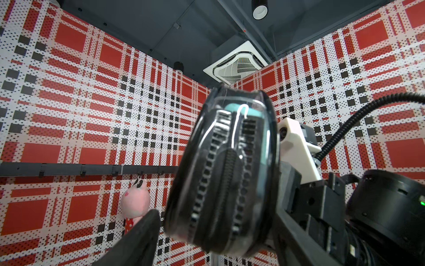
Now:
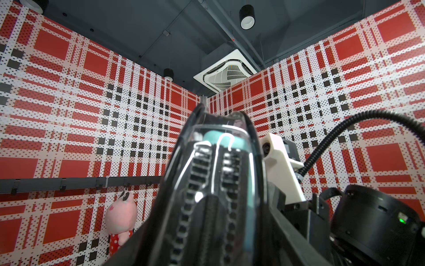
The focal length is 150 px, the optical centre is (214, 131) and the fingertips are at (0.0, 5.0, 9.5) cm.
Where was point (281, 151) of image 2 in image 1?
[298, 134]
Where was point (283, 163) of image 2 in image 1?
[299, 146]
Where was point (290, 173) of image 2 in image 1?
[307, 156]
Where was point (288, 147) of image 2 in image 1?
[305, 131]
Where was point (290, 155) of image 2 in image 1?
[307, 139]
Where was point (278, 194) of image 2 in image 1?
[293, 174]
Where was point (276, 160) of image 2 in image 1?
[292, 143]
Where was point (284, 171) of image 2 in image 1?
[300, 153]
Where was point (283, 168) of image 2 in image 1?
[299, 151]
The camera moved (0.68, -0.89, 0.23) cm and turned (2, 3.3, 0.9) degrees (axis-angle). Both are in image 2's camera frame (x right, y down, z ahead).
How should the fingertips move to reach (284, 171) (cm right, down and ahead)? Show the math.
Match in image 1: (300, 153)
Lens distortion: small, but non-square pixels can throw off triangulation
Depth ≈ 16.9 cm
Right of the camera ≈ 7.9 cm
Down from the camera ≈ 4.2 cm
Offset = (right, down, depth) - fingertips = (7.9, 4.2, 16.9) - (0.0, 5.0, 9.5) = (7.9, -0.8, 7.4) cm
Would the fingertips close on that exact spot? no
